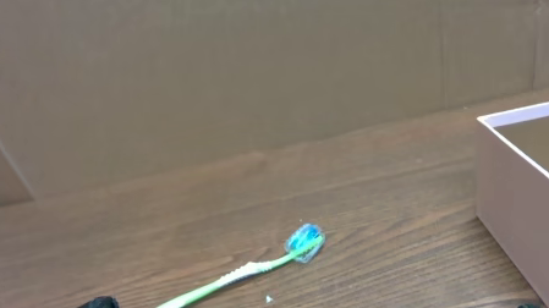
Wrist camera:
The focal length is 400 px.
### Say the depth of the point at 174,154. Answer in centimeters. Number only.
63.8

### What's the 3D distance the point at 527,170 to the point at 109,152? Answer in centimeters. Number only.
57.1

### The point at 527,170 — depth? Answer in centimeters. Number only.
24.6

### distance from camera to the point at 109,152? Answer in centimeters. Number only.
63.6

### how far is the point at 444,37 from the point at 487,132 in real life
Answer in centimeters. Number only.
30.5

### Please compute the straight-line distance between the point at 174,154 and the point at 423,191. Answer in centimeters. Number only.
38.6

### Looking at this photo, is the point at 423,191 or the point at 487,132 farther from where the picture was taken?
point at 423,191

